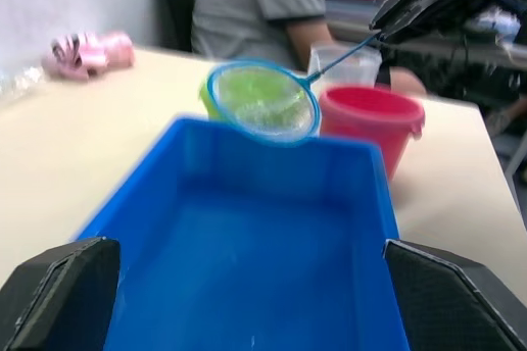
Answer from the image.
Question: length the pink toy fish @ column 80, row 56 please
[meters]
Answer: close to 0.163 meters

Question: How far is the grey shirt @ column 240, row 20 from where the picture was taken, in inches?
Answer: About 38.6 inches.

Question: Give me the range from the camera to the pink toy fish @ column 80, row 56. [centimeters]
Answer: 67.7 centimeters.

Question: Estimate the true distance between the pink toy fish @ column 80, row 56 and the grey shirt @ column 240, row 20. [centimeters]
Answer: Just about 46.6 centimeters.

